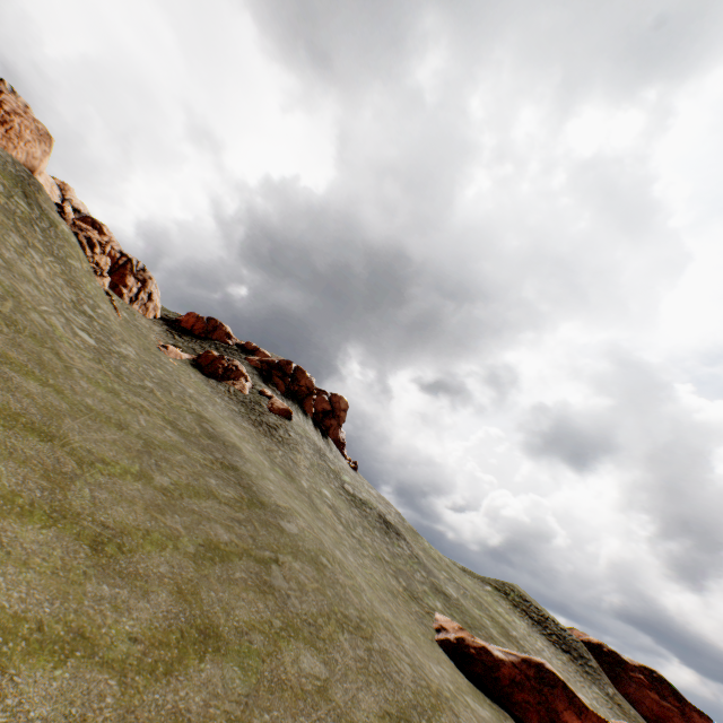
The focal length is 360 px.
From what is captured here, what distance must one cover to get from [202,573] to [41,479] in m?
4.73

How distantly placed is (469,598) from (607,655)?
36451 millimetres

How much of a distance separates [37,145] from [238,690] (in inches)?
1929

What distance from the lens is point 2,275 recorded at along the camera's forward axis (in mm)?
15906

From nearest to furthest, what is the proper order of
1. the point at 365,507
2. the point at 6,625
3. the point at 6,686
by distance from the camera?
the point at 6,686 → the point at 6,625 → the point at 365,507

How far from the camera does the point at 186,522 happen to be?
468 inches

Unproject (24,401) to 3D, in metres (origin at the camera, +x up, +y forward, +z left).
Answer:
(-1.16, 10.45, 9.75)

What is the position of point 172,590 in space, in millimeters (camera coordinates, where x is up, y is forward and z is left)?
(-5591, 8836, 4625)

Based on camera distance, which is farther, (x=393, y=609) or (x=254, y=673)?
(x=393, y=609)

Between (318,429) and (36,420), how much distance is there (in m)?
41.0

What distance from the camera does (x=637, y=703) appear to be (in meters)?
49.2

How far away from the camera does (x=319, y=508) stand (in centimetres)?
2589

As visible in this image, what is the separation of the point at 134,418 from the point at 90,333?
8446mm

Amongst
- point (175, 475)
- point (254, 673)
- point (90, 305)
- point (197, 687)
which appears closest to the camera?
point (197, 687)

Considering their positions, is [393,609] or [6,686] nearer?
[6,686]

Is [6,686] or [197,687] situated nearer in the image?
[6,686]

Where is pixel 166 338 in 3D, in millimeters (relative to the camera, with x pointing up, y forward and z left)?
(2595, 40500, 21832)

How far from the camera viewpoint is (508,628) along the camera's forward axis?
3584cm

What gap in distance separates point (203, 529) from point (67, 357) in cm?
994

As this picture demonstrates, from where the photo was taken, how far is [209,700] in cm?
704

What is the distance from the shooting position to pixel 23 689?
4.91 m

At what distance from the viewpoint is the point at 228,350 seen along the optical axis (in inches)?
1875

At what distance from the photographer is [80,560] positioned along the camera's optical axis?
762 cm
